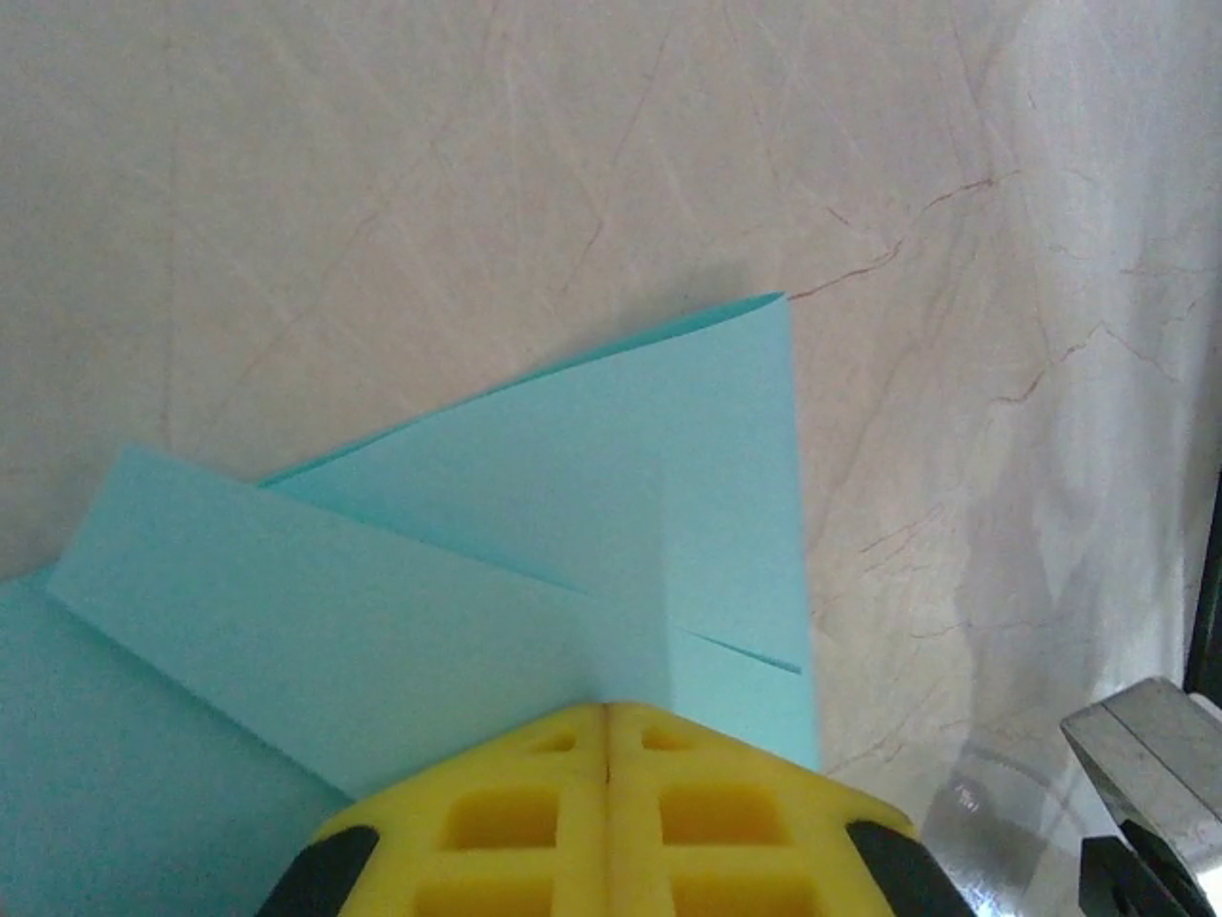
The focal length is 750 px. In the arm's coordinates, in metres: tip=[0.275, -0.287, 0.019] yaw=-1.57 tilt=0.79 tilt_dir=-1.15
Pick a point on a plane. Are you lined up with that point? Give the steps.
Plane: pixel (631, 478)
Going straight down, the gripper lands at: (594, 737)
Gap right in the picture ≈ 0.004 m
Gap up in the picture ≈ 0.033 m
Picture right, in the arm's axes = (cos(yaw), sin(yaw)) = (cos(-1.57), sin(-1.57)) = (0.001, -1.000)
Picture up, in the arm's axes = (-sin(yaw), cos(yaw)) = (1.000, 0.001)
Move = gap right * picture right + gap up * picture up = 0.004 * (0.001, -1.000) + 0.033 * (1.000, 0.001) = (0.033, -0.004) m
Goal = tip + move = (0.275, -0.287) + (0.033, -0.004) = (0.308, -0.291) m
Length of the move = sqrt(0.033^2 + (-0.004)^2) = 0.033 m
Lined up (within 0.02 m)? 0.033 >= 0.02, so no
